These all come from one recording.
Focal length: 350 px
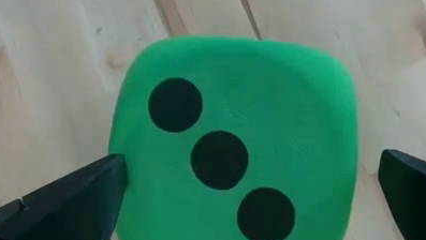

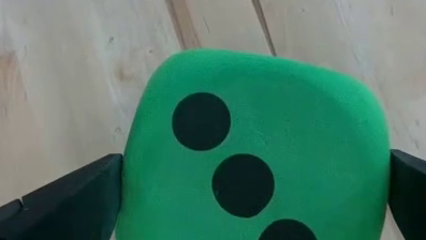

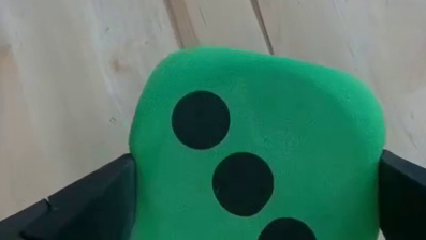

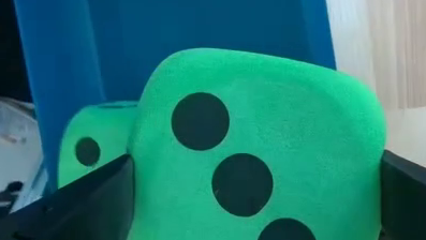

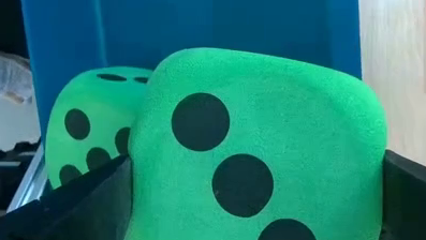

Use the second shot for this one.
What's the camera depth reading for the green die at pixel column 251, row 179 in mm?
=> 99
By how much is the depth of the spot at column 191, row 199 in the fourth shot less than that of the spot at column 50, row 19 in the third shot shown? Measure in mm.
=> 93
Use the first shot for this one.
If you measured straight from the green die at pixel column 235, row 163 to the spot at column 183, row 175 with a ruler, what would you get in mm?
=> 16
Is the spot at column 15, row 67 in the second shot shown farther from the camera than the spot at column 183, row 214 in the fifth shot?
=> Yes.
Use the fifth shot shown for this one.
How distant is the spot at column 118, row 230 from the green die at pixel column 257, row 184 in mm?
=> 39
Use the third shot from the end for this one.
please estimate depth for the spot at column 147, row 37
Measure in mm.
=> 187
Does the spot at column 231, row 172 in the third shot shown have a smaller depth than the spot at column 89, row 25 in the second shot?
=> Yes.
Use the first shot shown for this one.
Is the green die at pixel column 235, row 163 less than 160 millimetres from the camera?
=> Yes.
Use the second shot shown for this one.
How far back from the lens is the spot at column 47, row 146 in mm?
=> 189
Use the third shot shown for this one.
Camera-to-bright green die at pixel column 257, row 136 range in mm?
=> 98
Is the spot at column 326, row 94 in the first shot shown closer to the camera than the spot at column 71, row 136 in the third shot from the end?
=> Yes.
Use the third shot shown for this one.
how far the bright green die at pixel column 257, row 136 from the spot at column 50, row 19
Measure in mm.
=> 151
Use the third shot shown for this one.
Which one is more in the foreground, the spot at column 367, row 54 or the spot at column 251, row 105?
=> spot at column 251, row 105
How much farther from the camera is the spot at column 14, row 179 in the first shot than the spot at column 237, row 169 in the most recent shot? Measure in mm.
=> 99
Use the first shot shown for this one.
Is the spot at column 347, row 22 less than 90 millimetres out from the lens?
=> No.
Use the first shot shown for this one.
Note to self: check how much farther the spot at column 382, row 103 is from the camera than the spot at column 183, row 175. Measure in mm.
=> 72
